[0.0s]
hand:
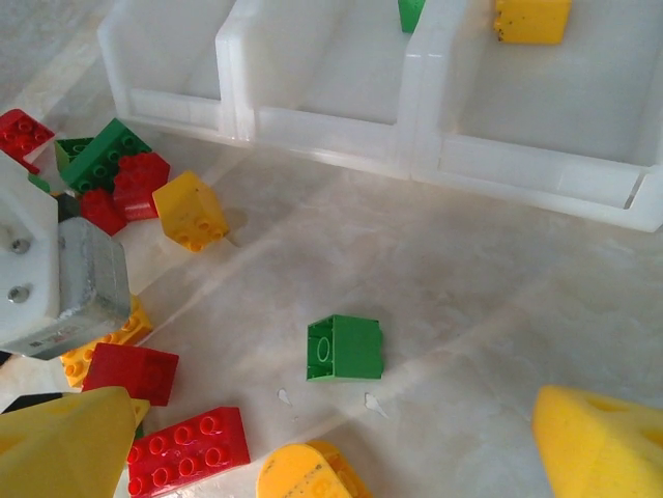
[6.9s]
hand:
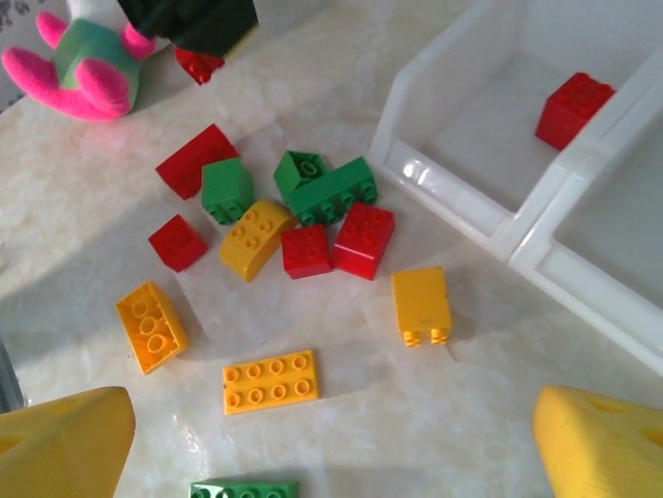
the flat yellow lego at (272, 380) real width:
3.1 cm
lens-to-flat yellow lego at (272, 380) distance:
27.0 cm
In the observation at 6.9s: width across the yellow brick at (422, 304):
3.2 cm
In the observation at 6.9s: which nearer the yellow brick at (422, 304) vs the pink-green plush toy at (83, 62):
The yellow brick
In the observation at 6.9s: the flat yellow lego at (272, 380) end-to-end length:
6.5 cm
